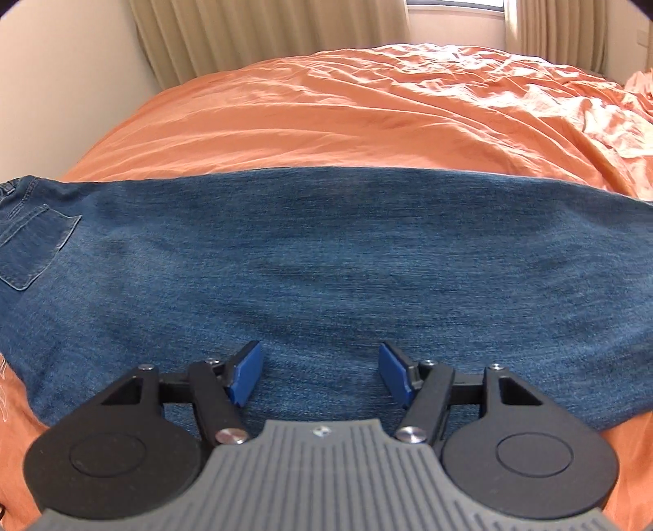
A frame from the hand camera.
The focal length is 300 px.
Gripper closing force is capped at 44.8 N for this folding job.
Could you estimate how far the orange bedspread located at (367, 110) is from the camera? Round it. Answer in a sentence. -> It's about 13 inches away.
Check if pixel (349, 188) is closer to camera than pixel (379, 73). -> Yes
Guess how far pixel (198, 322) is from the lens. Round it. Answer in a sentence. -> That's 7 inches.
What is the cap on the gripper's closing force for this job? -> The closing force is capped at 44.8 N.
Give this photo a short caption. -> Gripper facing clothing on a bed
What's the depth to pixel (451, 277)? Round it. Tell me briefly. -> About 7 inches.
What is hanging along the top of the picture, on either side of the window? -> Beige curtains are hanging there.
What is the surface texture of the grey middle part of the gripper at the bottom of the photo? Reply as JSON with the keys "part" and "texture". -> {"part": "grey middle part of the gripper", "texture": "ridged"}
